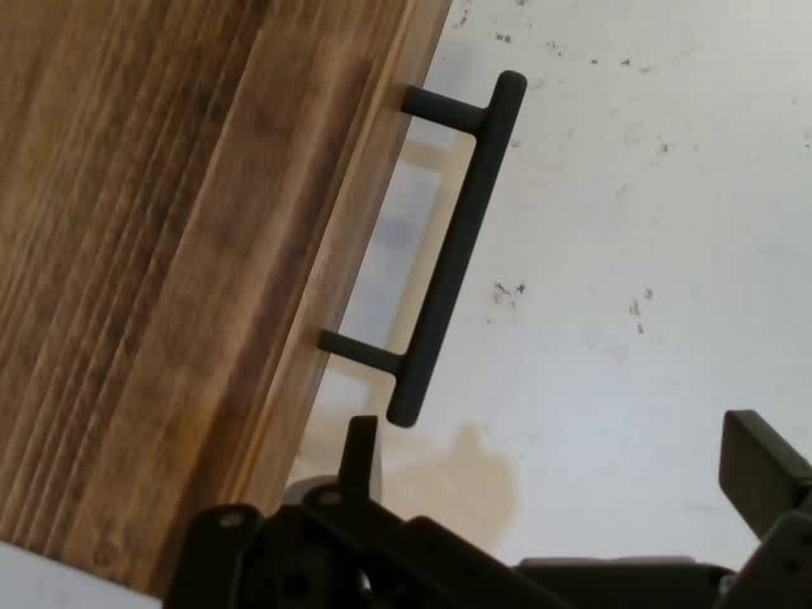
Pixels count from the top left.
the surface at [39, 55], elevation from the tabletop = 14 cm.
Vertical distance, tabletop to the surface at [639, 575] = 31 cm.
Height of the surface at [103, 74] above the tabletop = 14 cm.
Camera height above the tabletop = 43 cm.
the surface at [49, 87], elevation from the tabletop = 14 cm.
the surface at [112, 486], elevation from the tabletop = 13 cm.
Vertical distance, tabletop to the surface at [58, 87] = 14 cm.
